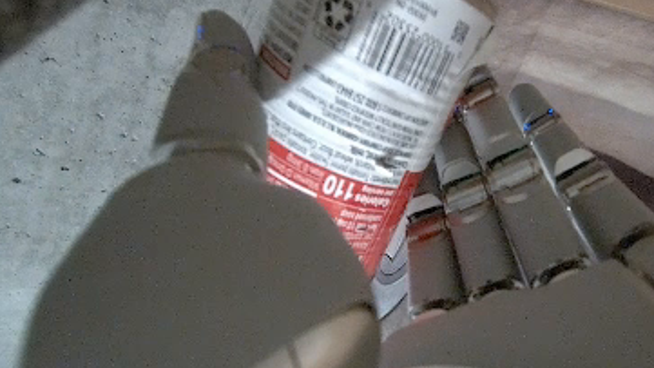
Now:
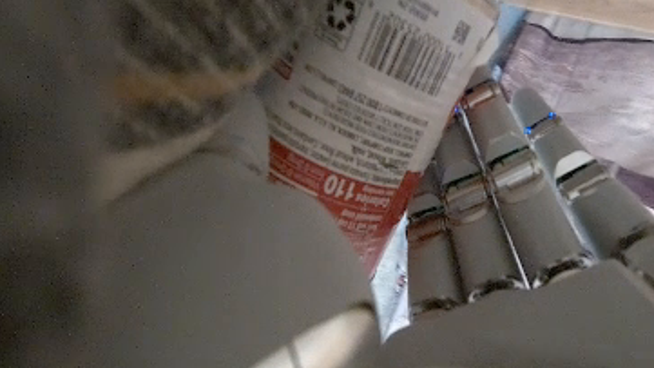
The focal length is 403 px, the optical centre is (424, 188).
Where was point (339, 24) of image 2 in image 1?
moved
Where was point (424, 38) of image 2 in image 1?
moved
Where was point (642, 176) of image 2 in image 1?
hidden
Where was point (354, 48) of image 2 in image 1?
moved
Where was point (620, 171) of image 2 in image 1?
hidden
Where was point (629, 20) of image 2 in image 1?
out of view
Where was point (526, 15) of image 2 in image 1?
out of view
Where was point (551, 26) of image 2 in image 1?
out of view
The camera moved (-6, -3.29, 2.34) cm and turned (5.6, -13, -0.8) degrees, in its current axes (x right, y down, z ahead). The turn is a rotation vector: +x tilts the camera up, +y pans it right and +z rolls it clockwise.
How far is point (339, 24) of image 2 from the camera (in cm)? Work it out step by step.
Match in image 1: it moved, so can't triangulate
Estimated depth ≈ 9.1 cm
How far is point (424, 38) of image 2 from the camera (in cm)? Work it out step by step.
Match in image 1: it moved, so can't triangulate
Estimated depth ≈ 9.5 cm
